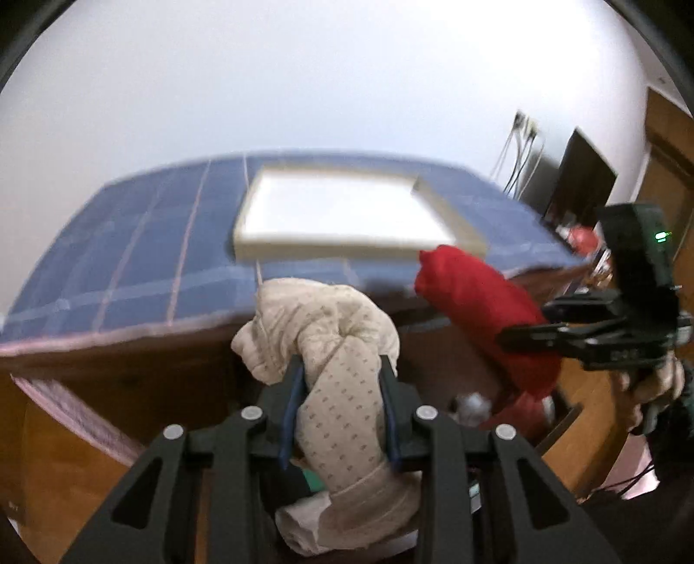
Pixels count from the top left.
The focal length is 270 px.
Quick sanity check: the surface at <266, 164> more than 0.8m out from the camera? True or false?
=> false
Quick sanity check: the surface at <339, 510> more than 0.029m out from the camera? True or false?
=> true
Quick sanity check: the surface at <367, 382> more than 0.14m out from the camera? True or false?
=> false
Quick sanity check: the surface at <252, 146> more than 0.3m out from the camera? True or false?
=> true
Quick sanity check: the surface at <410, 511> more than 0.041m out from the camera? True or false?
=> true
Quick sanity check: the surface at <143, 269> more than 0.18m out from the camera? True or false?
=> true
